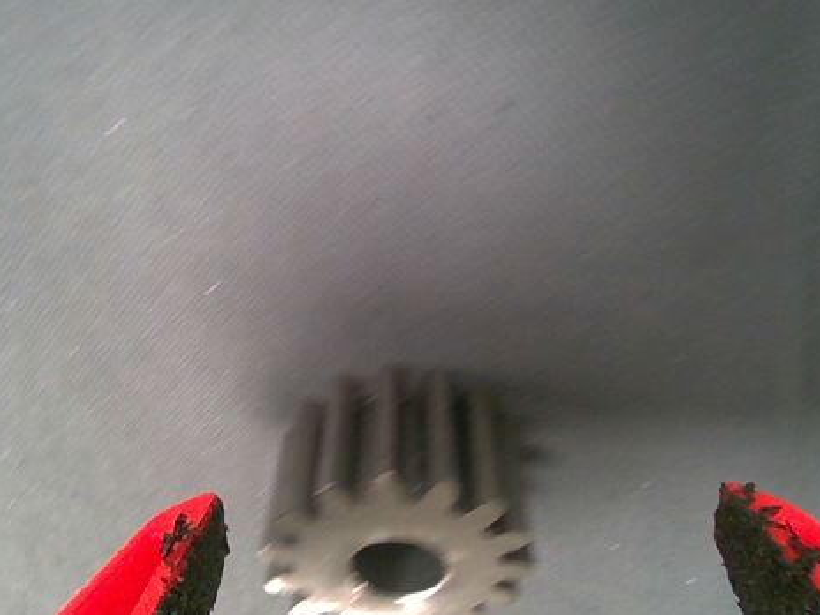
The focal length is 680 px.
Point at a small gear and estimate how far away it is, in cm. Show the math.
Position in the image: (393, 534)
Edges: (273, 512), (514, 493)
Apparent size = sqrt((514 - 273)**2 + (512 - 493)**2) = 242 px
True size ~ 3.3 cm
Depth = focal length * true size / apparent size = 680 * 3.3 / 242 = 9.3 cm
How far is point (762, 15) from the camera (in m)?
0.076
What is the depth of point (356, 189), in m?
0.089
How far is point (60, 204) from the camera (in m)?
0.091
